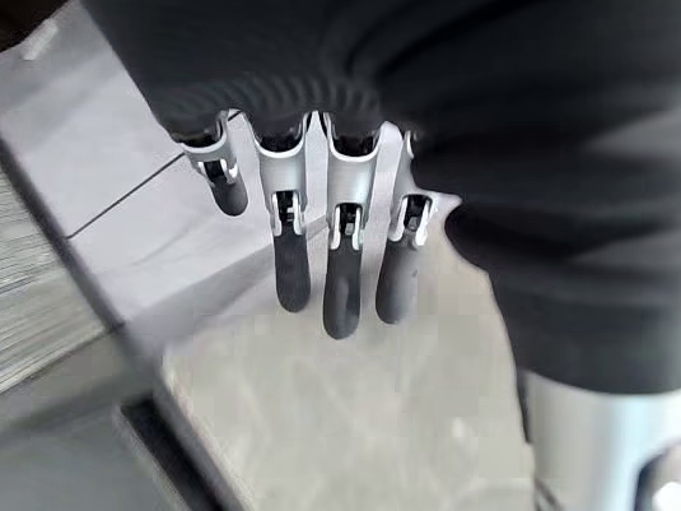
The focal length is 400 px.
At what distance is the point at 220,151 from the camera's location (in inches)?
4.97

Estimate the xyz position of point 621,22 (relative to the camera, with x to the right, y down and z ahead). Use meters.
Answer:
(0.025, -0.021, 0.038)

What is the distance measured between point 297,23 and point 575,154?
0.038 metres

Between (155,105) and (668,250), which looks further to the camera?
(155,105)

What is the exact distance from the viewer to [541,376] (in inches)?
2.46

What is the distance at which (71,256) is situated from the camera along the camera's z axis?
2.621 ft

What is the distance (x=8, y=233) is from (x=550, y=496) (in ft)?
3.104

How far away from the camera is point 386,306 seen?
146 mm

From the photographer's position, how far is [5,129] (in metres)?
0.744

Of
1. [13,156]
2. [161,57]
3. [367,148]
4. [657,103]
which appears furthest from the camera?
[13,156]

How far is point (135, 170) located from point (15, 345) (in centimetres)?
35.7

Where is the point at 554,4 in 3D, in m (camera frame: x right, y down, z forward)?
(0.020, -0.024, 0.040)

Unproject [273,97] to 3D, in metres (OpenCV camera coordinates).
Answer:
(-0.012, -0.029, 0.074)

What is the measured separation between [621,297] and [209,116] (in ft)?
0.267

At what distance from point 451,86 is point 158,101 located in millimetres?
60

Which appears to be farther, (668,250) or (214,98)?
(214,98)

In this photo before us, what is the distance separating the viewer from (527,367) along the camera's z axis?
0.064m

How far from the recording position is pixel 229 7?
0.053m

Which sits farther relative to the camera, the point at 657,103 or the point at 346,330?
the point at 346,330

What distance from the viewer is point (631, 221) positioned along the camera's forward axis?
0.160ft

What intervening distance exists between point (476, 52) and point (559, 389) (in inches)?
1.91

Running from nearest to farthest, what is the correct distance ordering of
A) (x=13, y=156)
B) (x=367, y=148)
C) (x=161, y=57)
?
(x=161, y=57)
(x=367, y=148)
(x=13, y=156)

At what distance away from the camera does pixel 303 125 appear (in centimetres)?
13.1
